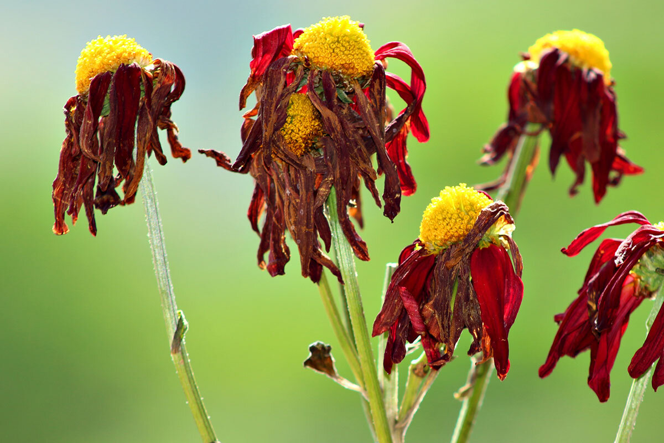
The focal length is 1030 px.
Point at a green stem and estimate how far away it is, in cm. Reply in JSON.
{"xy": [343, 341], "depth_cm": 24.1}
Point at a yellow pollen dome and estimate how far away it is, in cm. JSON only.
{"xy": [576, 50], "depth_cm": 29.1}
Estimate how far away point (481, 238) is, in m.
0.22
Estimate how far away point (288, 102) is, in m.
0.22
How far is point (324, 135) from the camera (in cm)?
22.0
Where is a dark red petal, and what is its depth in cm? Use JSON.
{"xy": [492, 300], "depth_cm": 21.6}
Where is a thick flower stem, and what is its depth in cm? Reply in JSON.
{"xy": [520, 169], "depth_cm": 29.1}
